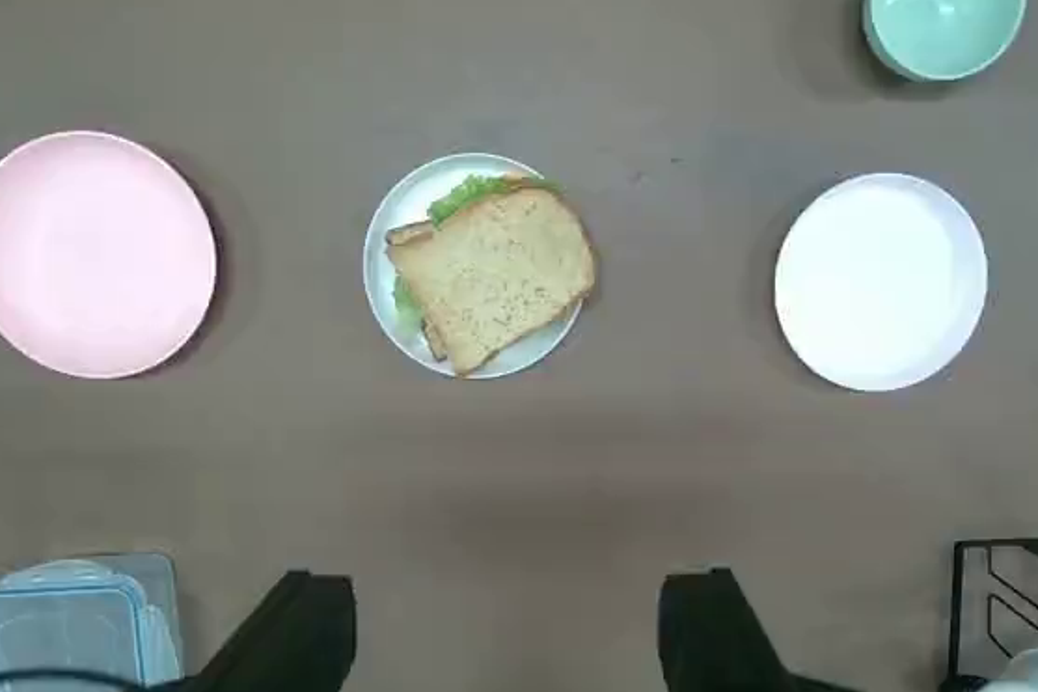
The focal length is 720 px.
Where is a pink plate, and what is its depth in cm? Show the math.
Position in the image: (92, 250)
Endpoints: (91, 131), (91, 377)
Size in the image = 377 − 131 = 246 px
Physical size ≈ 19.8 cm
Depth = focal length × physical size / size in the image = 720 × 19.8 / 246 = 58.0 cm
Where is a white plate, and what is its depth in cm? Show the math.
Position in the image: (882, 282)
Endpoints: (881, 174), (881, 390)
Size in the image = 390 − 174 = 216 px
Physical size ≈ 18.5 cm
Depth = focal length × physical size / size in the image = 720 × 18.5 / 216 = 61.7 cm
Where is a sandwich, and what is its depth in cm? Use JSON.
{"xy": [491, 273], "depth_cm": 55.1}
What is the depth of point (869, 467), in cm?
64.9
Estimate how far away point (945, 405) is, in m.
0.643
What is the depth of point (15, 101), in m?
0.587
